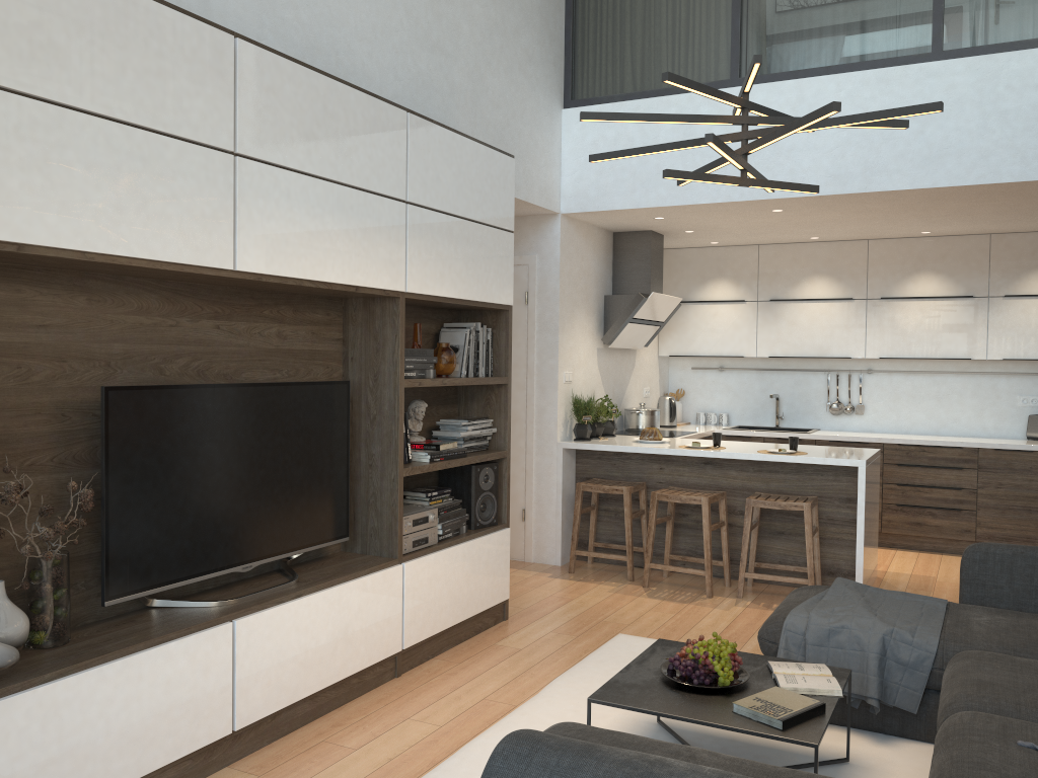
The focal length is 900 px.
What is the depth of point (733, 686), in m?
3.002
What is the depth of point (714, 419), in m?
7.950
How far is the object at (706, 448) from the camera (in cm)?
587.2
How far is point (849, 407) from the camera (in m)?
7.475
